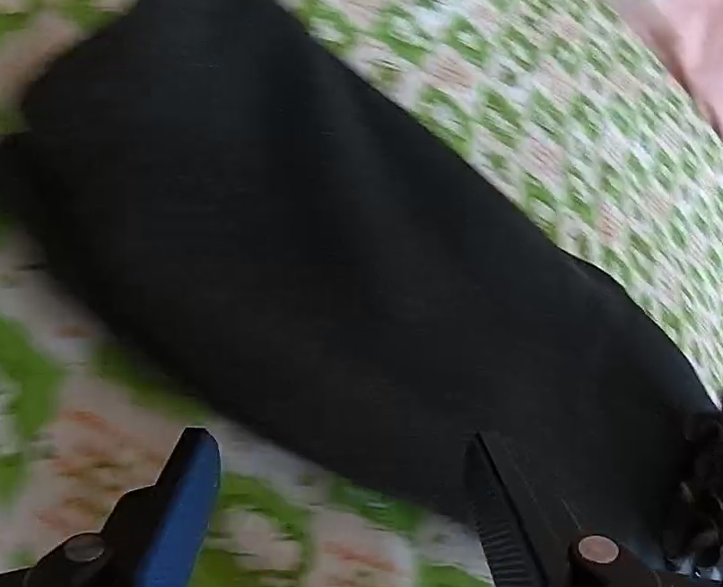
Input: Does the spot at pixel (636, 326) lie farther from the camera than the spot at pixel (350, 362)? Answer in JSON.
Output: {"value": true}
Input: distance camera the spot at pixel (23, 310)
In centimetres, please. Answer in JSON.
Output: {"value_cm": 13.1}
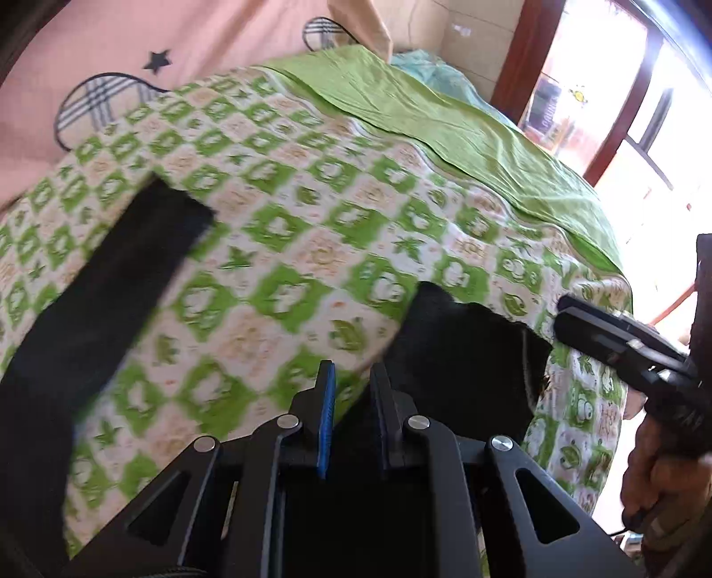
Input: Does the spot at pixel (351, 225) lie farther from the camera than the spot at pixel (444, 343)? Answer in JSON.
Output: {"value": true}
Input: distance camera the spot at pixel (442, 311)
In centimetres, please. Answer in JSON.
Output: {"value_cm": 16.1}
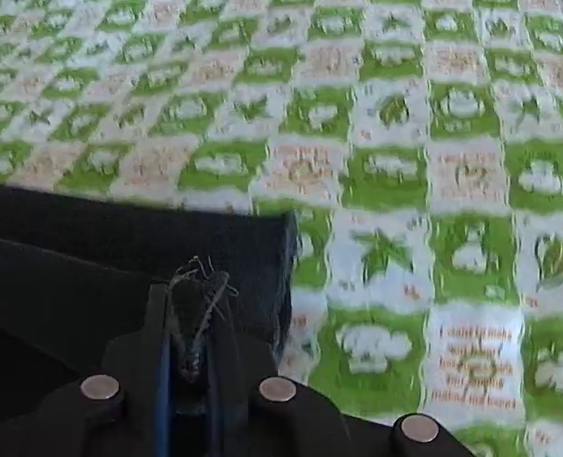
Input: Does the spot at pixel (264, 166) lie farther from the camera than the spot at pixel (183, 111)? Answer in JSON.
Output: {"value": false}
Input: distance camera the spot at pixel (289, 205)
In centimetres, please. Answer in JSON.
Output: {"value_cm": 21.1}
